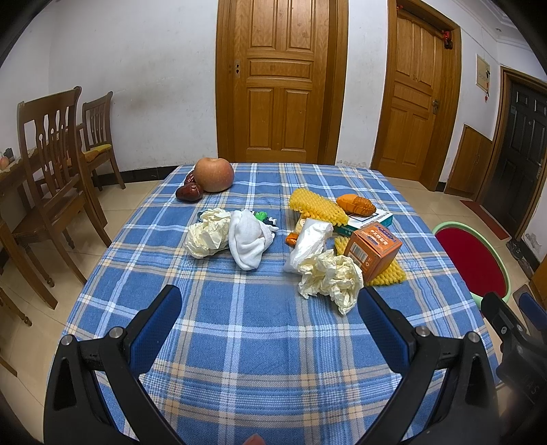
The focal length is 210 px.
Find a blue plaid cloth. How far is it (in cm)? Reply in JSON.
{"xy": [251, 357], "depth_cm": 15.7}
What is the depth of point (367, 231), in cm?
21.2
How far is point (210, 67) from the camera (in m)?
1.16
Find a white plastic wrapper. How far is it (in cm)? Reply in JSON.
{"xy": [208, 237], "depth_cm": 22.4}
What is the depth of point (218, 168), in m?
0.36
